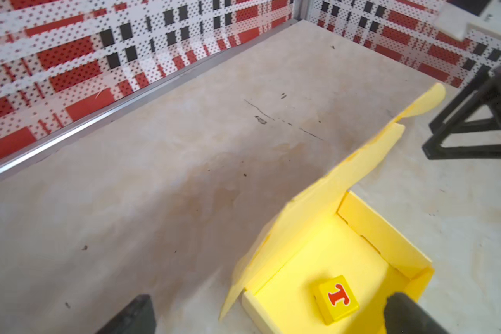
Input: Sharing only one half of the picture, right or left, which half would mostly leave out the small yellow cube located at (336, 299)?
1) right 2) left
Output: 2)
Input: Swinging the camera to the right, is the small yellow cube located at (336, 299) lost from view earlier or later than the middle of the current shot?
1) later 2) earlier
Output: 1)
